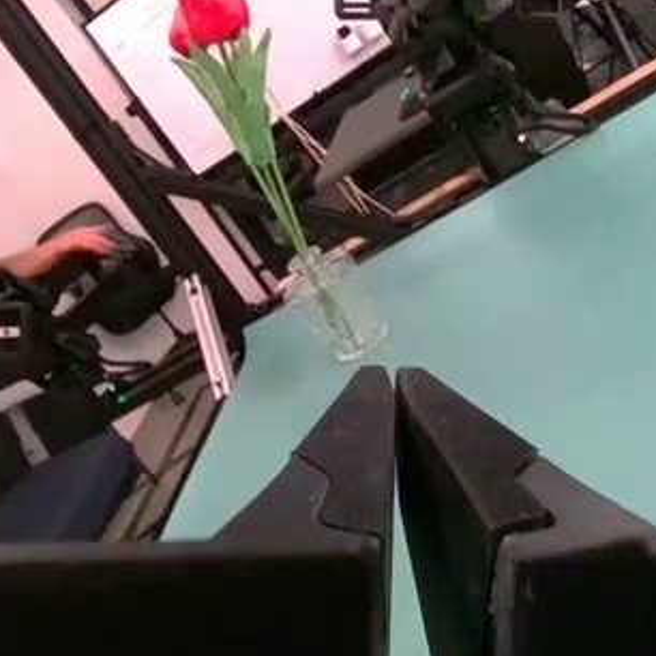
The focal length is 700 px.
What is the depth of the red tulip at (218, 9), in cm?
59.5
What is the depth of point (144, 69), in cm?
351.5
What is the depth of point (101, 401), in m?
0.92
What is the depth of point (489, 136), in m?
0.73
